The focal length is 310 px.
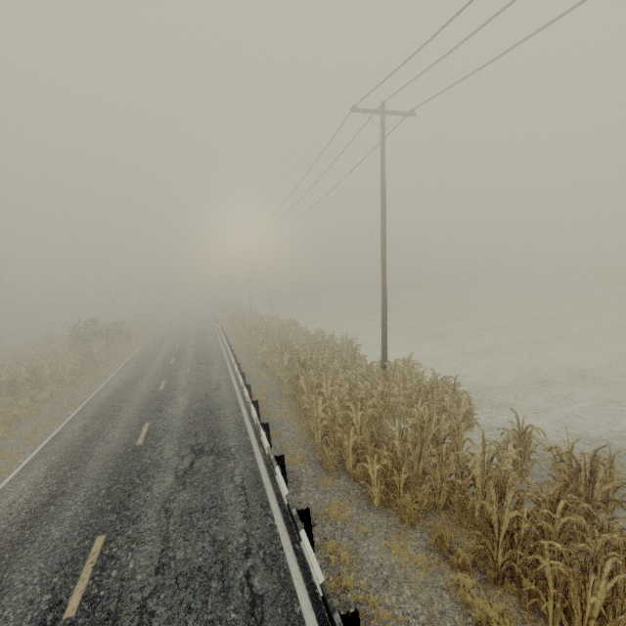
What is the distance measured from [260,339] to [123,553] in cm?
1601

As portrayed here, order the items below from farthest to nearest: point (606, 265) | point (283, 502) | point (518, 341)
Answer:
point (606, 265) > point (518, 341) > point (283, 502)

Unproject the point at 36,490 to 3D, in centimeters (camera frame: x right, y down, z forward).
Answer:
(-768, 494, 870)

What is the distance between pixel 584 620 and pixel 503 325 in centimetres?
2639

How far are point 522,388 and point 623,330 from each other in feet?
49.5

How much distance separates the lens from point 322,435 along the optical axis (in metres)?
10.0

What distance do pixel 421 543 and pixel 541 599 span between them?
2006 millimetres

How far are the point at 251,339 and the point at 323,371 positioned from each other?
10667 millimetres

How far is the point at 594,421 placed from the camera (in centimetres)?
1019

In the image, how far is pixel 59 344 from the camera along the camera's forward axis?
101 ft

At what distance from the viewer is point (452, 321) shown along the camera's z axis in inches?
1220

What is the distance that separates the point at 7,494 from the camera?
28.7ft

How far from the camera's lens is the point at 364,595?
17.1 ft

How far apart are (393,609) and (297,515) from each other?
2.00m

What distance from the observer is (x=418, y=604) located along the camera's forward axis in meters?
4.98

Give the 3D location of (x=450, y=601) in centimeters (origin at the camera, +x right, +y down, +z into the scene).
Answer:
(219, 459, 498)

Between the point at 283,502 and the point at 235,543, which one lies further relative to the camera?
the point at 283,502

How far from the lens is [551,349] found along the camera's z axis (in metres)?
18.7

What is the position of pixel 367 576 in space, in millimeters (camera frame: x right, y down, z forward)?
(958, 4652, 5523)

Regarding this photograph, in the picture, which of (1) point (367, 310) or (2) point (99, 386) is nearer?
(2) point (99, 386)

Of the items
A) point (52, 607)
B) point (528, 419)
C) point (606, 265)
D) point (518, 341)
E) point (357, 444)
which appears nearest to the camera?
point (52, 607)
